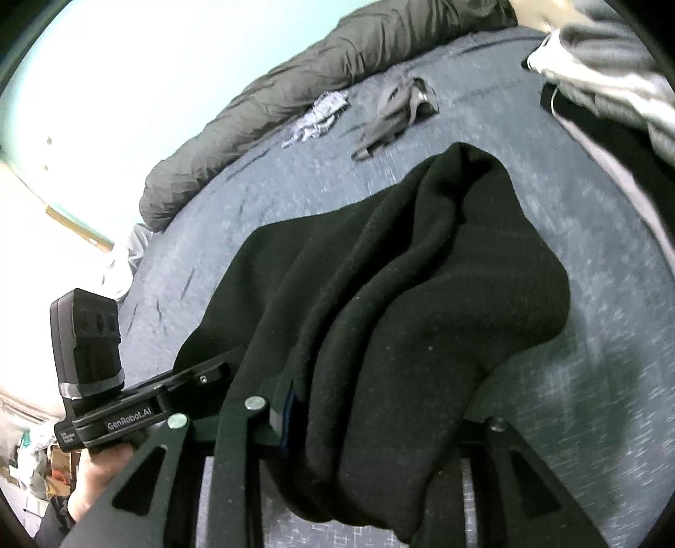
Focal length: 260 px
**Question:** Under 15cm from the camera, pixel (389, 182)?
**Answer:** No

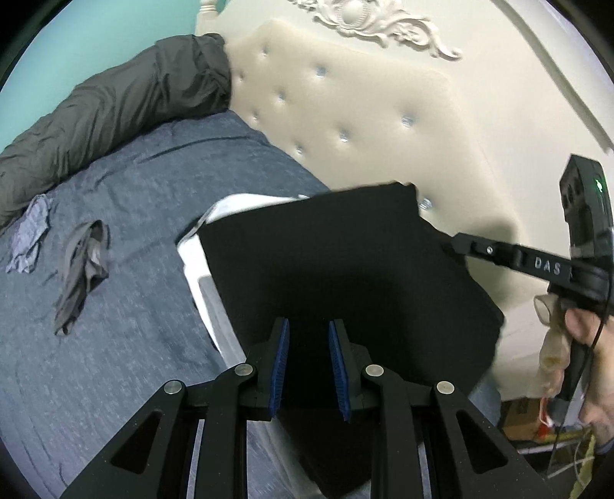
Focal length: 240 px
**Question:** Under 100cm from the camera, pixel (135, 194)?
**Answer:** Yes

